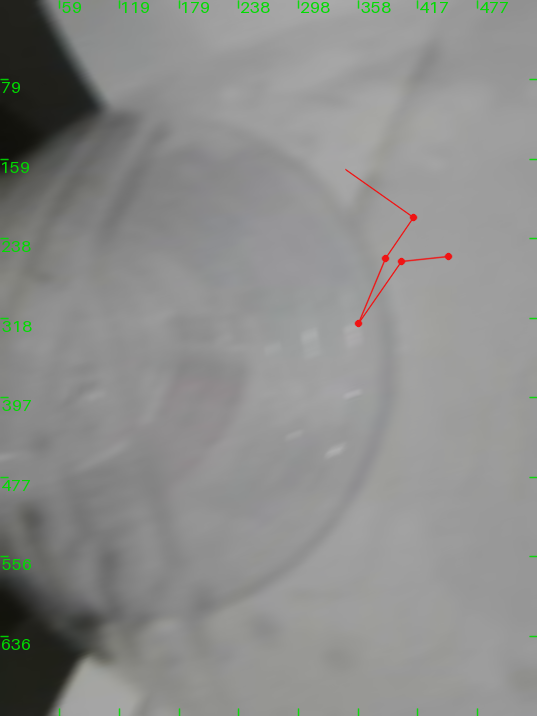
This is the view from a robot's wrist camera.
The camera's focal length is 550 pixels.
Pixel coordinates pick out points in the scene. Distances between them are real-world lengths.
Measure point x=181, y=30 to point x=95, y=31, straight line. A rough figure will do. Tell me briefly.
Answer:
Looks like 6cm.
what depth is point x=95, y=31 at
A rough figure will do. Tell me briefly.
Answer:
I'd estimate 32cm.
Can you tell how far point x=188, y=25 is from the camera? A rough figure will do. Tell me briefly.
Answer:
I'd say 36cm.
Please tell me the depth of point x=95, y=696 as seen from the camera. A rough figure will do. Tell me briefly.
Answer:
Maybe 39cm.
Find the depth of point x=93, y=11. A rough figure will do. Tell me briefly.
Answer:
That's 32cm.
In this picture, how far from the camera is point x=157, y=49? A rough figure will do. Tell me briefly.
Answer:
Depth: 35cm.
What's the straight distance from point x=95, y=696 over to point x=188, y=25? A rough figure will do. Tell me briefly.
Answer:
Best guess: 46cm.
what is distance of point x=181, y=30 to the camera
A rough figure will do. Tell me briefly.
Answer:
Roughly 36cm from the viewpoint.
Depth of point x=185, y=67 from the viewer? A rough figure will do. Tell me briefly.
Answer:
Roughly 36cm from the viewpoint.
